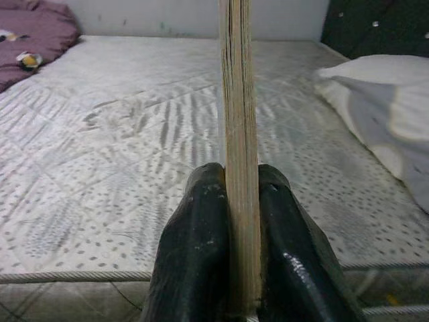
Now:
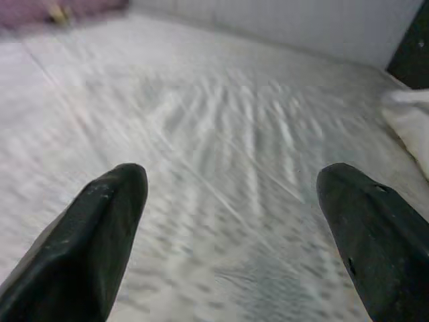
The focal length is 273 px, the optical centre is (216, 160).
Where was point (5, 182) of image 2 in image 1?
[70, 203]
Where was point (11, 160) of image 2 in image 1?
[65, 189]
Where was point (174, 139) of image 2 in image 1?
[167, 147]
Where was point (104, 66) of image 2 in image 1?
[89, 99]
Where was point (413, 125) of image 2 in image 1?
[336, 93]
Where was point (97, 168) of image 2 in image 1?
[123, 179]
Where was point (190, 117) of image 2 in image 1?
[172, 126]
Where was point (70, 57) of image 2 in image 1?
[58, 98]
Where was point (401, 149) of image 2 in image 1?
[333, 112]
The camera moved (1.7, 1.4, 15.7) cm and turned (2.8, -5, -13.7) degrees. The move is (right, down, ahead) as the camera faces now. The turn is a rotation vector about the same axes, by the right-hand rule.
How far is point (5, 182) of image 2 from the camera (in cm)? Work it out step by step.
In image 1: (70, 203)
Lens distortion: small
Without the rotation = (70, 203) rotated by (-2.8, 5, 13.7) degrees = (91, 183)
Shift in x = 91 - 5 = 86 px
Pixels from centre = 91 - 216 = -125 px
Depth = (focal length · move right - pixels from centre · move ahead) / shift = (273 · 1.7 - (-125) · 15.7) / 86 = (464.1 - (-1962.5)) / 86 = 2426.6 / 86 = 28.2 cm
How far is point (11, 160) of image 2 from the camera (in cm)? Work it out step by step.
In image 1: (65, 189)
Lens distortion: small
Without the rotation = (65, 189) rotated by (-2.8, 5, 13.7) degrees = (90, 168)
Shift in x = 90 - 11 = 79 px
Pixels from centre = 90 - 216 = -126 px
Depth = (focal length · move right - pixels from centre · move ahead) / shift = (273 · 1.7 - (-126) · 15.7) / 79 = (464.1 - (-1978.2)) / 79 = 2442.3 / 79 = 30.9 cm
